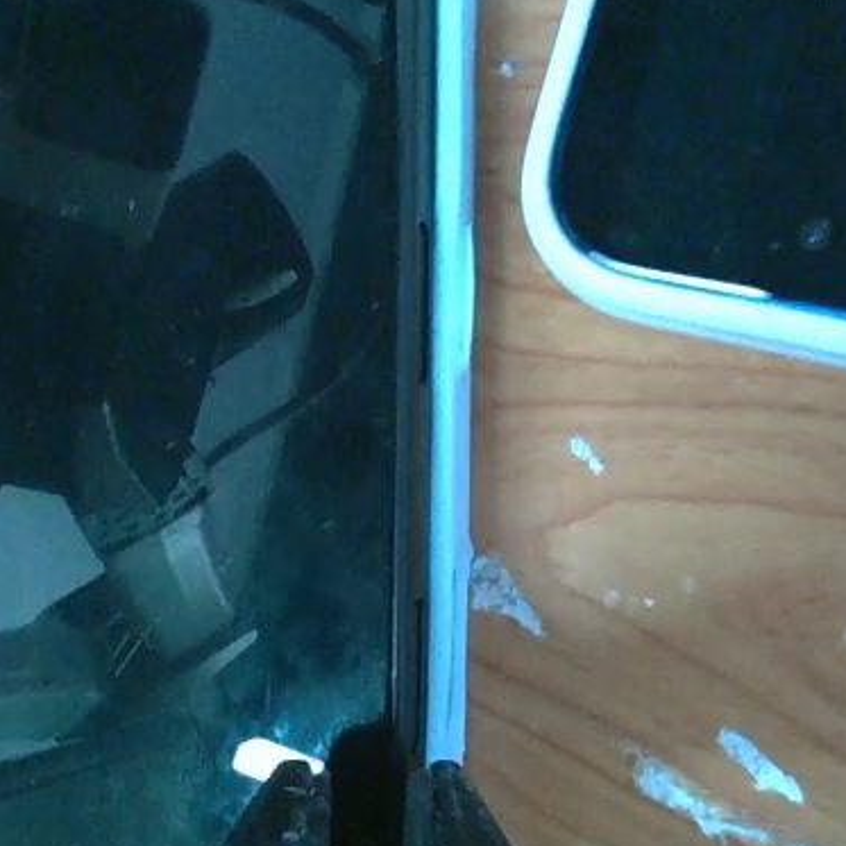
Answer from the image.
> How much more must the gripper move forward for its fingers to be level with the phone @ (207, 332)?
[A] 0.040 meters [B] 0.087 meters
[A]
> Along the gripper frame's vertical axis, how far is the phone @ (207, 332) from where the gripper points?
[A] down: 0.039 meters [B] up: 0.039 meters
[B]
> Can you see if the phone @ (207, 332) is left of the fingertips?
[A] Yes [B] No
[A]
